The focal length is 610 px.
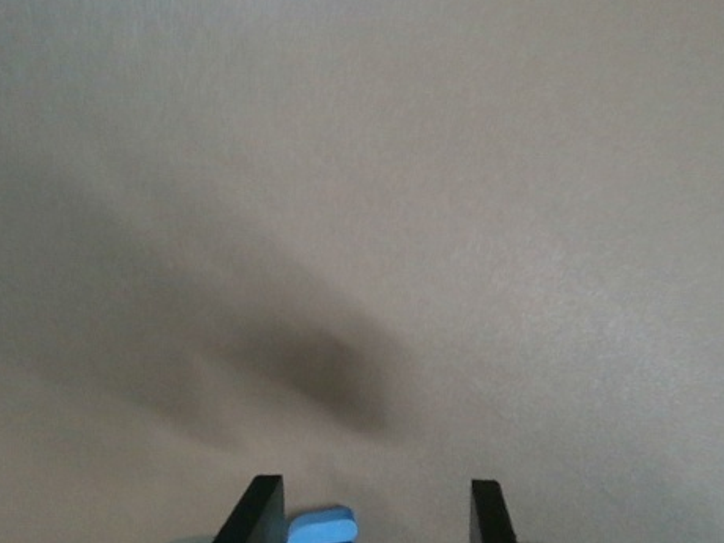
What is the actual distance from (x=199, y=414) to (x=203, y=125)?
0.090 m

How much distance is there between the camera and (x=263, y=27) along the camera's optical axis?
18.2 cm

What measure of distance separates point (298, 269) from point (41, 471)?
104mm

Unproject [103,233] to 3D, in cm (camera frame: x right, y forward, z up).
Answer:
(-7.7, 18.9, 1.1)

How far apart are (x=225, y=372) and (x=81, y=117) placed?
8.6 centimetres

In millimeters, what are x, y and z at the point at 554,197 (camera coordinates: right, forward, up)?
(62, 193, 24)

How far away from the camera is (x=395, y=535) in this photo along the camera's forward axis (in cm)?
20.8

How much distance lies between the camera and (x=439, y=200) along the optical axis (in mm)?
192

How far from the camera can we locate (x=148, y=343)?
0.637ft

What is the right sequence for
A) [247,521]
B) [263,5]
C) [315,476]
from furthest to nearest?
[315,476] > [263,5] > [247,521]

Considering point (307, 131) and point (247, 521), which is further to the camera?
point (307, 131)

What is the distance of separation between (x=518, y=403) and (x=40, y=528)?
16.1cm

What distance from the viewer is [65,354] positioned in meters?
0.194

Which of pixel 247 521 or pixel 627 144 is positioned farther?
pixel 627 144

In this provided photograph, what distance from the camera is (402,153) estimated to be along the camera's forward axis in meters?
0.189

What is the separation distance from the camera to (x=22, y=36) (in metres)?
0.180

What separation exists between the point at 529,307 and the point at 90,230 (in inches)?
5.44

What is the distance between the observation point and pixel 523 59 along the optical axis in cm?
18.6

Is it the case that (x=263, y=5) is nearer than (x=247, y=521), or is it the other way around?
(x=247, y=521)

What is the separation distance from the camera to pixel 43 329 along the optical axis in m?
0.192

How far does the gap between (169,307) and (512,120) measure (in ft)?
0.397

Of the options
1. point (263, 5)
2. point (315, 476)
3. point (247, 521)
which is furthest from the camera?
point (315, 476)

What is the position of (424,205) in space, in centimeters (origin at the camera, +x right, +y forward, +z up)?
(2.0, 19.2, 2.1)
